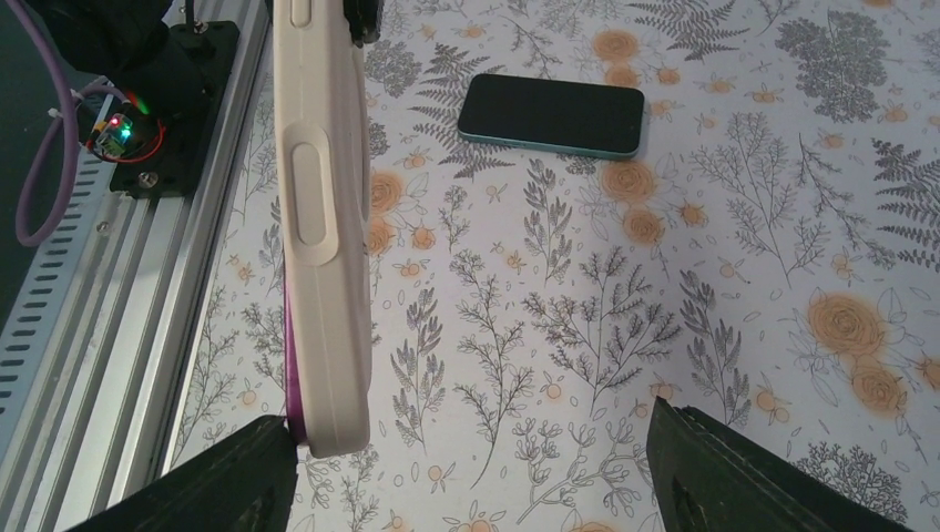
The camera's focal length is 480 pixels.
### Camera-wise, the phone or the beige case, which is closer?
The beige case.

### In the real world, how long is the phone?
14.6 cm.

